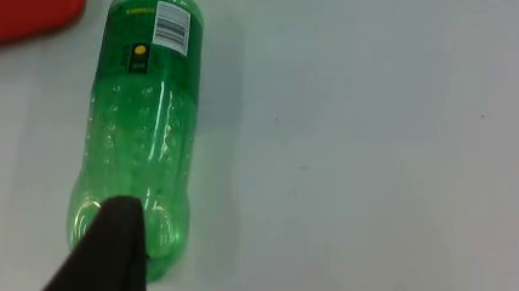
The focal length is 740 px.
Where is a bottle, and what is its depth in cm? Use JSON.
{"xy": [147, 80], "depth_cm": 41.1}
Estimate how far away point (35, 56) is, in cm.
50.0
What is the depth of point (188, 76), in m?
0.429
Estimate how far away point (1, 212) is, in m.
0.428
